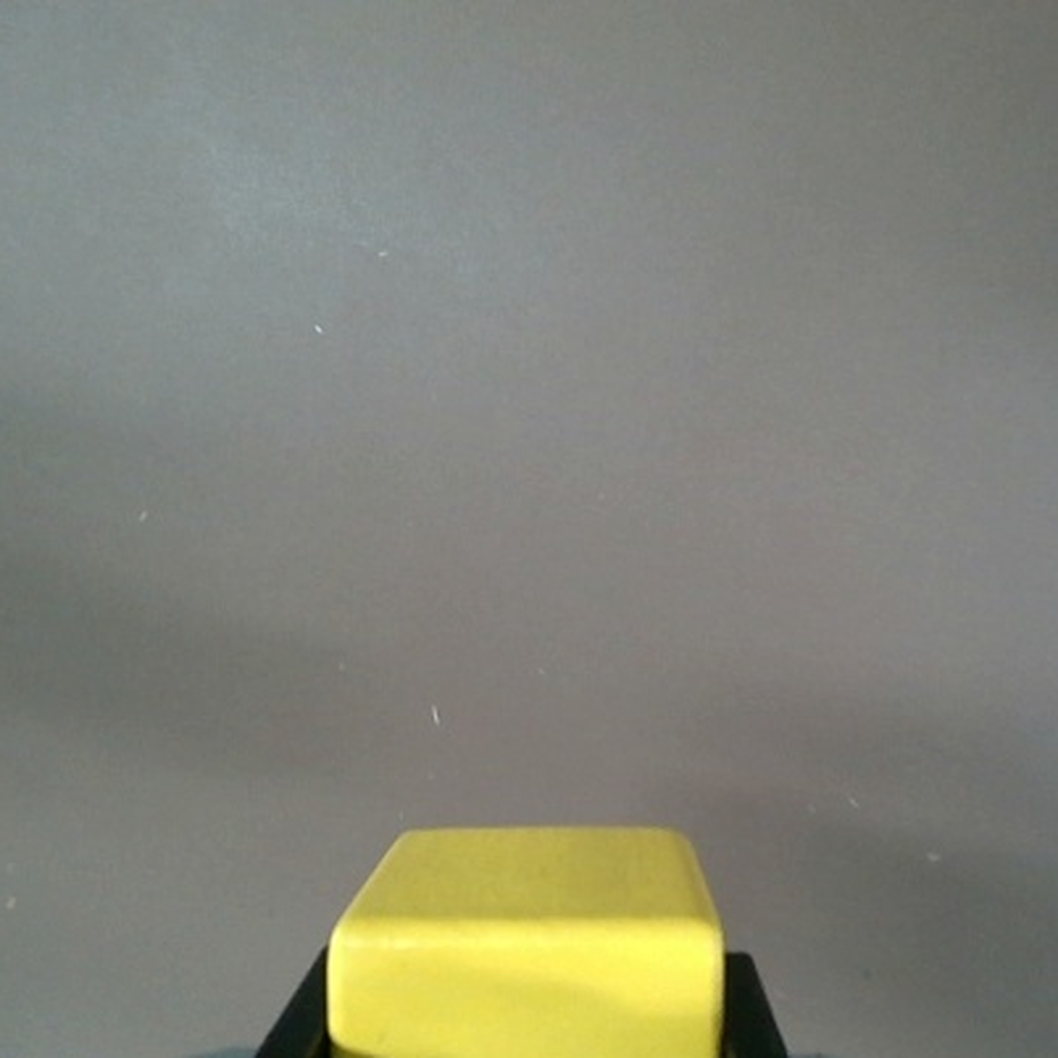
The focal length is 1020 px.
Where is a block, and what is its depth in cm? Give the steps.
Location: (527, 975)
Edges: (335, 1046), (717, 1046)
Apparent span = 717 - 335 = 382 px
Physical span ≈ 4.9 cm
Distance = focal length × physical span / apparent span = 1020 × 4.9 / 382 = 13.1 cm
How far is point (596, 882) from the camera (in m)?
0.15
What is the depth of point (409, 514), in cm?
36.5
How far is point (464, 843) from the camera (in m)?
0.17
